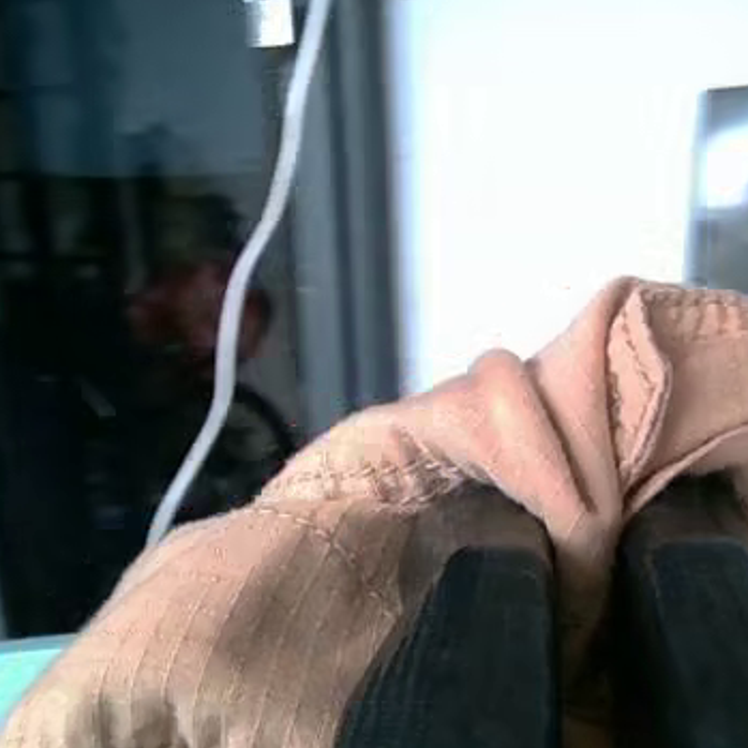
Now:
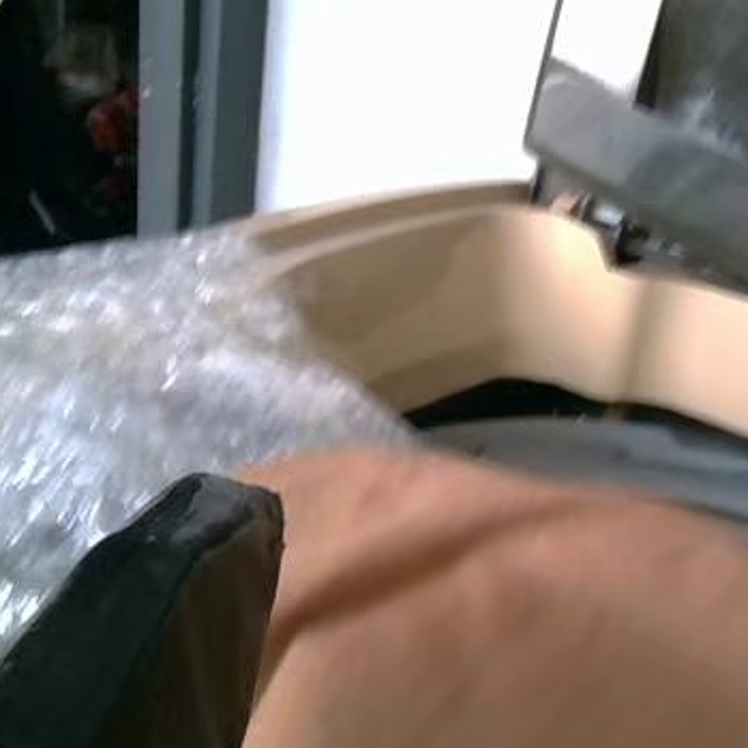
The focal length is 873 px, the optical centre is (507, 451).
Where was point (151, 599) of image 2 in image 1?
on the gripper
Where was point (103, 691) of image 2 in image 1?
on the gripper
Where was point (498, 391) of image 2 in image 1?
out of view
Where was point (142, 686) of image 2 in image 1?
on the gripper
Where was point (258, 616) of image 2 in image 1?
on the gripper
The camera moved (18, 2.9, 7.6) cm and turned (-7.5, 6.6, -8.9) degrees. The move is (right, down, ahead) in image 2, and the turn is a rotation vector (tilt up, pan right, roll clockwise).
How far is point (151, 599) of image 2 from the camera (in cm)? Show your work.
Match in image 1: it moves with the camera, so can't triangulate
Depth by eye ≈ 6.8 cm
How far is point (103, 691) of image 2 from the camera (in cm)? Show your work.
Match in image 1: it moves with the camera, so can't triangulate
Depth by eye ≈ 6.0 cm
